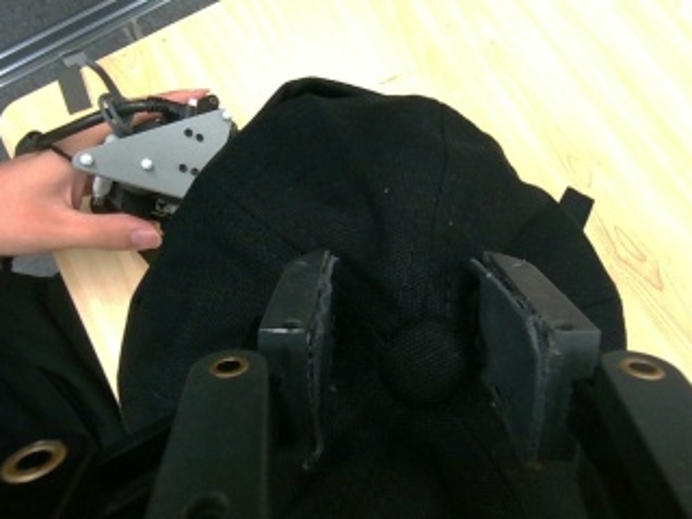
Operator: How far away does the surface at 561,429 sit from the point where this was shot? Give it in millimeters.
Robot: about 76 millimeters
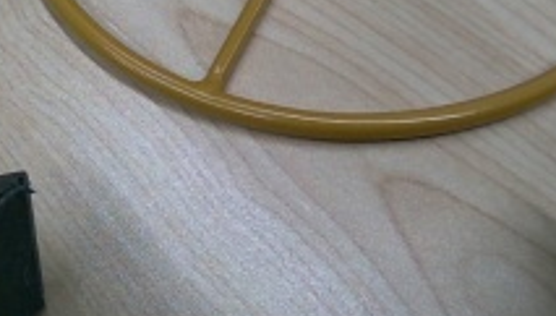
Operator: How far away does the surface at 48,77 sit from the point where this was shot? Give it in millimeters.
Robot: about 116 millimeters
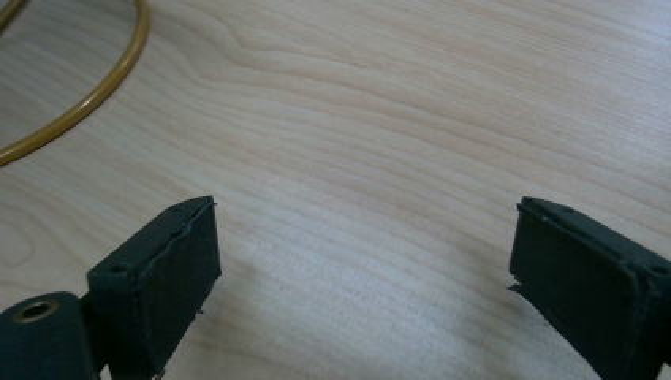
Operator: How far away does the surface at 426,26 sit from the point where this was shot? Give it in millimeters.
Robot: about 165 millimeters
